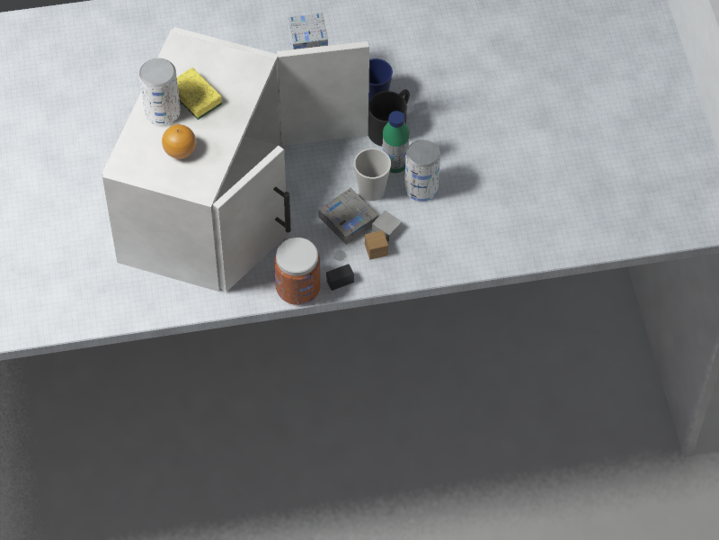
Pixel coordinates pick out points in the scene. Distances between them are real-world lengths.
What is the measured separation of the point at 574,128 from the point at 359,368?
99.2cm

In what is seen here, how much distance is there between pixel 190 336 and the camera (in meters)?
4.845

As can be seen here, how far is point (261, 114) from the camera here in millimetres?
3963

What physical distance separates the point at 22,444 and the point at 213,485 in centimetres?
45.6

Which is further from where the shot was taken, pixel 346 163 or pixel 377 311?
pixel 377 311

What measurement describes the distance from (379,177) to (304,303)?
285mm

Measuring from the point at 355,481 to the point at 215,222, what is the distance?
1.154 metres

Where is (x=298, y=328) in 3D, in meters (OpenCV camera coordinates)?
(-0.145, 0.141, 4.858)

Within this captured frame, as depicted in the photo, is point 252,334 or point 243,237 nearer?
point 243,237

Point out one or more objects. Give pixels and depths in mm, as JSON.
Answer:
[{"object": "block", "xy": [387, 225], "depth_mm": 3915}]

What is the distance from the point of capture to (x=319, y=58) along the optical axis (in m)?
3.825

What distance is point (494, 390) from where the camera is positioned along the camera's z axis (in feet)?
15.659

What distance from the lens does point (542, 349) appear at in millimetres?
4833

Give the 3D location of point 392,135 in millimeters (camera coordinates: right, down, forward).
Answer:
(63, -259, 3916)

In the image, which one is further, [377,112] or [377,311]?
[377,311]

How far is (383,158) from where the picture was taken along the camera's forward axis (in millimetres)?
3936

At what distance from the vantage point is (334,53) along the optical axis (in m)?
3.818

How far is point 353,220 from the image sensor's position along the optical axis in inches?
154.22
